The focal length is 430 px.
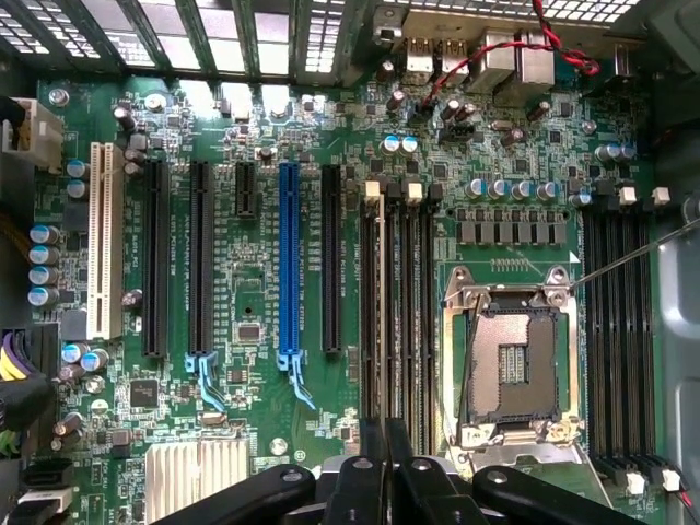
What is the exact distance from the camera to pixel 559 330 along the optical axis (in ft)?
0.757

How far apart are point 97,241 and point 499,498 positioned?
0.180 meters

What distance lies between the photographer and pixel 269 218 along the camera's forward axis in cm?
21.1

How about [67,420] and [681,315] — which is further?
[681,315]

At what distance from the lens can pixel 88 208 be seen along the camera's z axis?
0.636 ft

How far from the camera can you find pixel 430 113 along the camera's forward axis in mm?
208

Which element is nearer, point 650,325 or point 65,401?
point 65,401

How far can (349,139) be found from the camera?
0.218 metres

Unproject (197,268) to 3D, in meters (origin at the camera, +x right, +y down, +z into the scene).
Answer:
(-0.071, 0.000, 0.201)

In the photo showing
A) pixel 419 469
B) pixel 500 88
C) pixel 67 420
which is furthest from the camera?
pixel 500 88

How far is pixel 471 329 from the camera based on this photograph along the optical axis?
0.221 metres

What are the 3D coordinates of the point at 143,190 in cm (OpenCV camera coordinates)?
(-9.6, -3.6, 20.0)

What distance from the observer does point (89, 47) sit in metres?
0.181

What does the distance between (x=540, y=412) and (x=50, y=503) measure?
0.233 m

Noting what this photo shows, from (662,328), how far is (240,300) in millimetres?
230

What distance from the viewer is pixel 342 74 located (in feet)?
0.688

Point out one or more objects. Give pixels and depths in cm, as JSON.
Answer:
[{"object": "CPU socket", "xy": [514, 350], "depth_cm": 22.6}]

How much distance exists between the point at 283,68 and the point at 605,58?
0.164m
